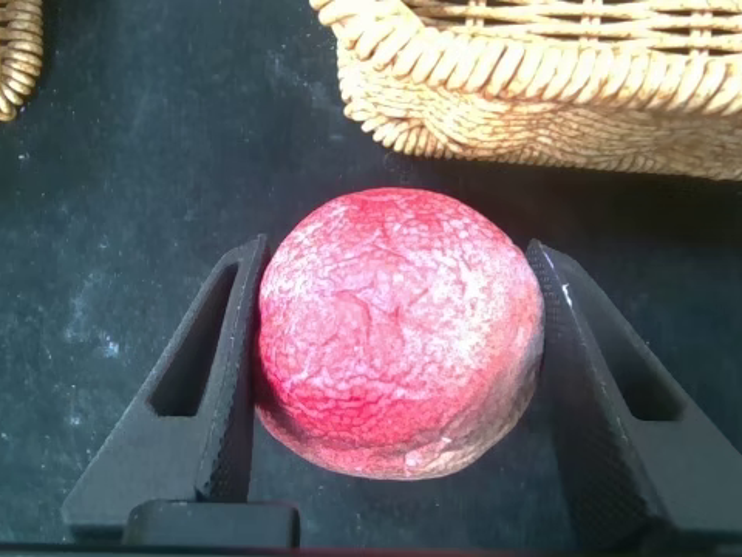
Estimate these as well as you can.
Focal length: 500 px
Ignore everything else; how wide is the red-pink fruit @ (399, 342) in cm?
5.9 cm
